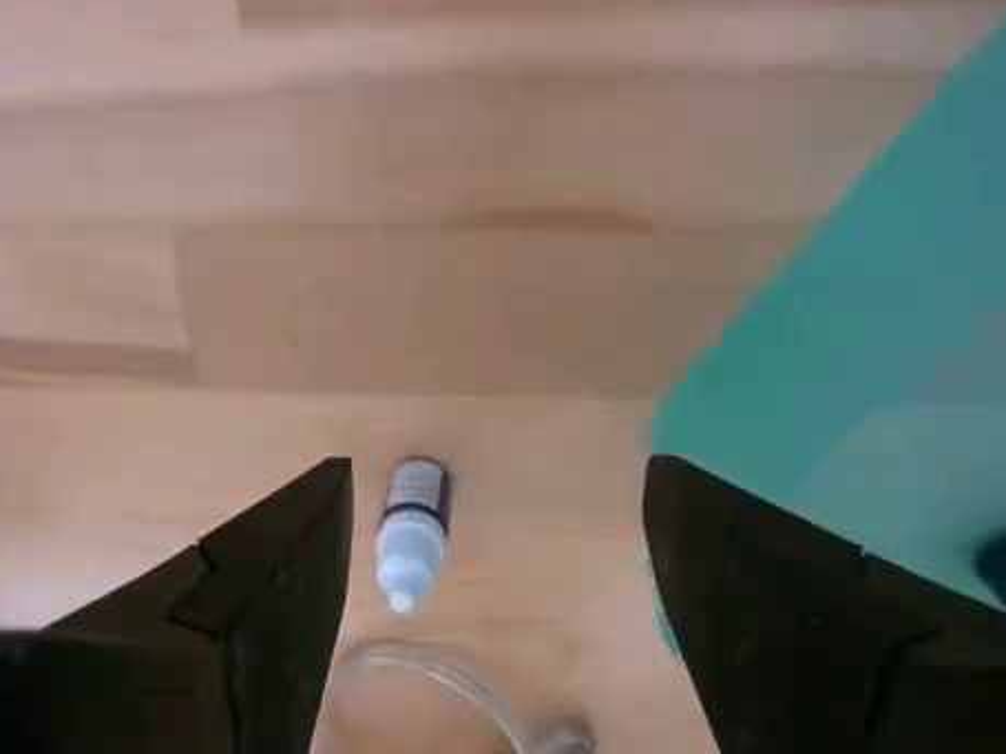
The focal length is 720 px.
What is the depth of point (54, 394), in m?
0.21
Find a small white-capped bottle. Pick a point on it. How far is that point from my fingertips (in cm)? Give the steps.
Where the fingertips would meet: at (477, 489), depth: about 11.0 cm
Small white-capped bottle: at (412, 542), depth: about 17.7 cm
Forward = object depth - fingertip depth = 17.7 - 11.0 = 6.7 cm
Right of the fingertips: about -1.0 cm
Down from the fingertips: about 2.5 cm
Straight-line distance = sqrt(forward^2 + right^2 + down^2) = sqrt(6.7^2 + (-1.0)^2 + 2.5^2) = 7.2 cm
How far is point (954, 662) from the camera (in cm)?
4.3
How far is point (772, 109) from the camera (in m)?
0.16
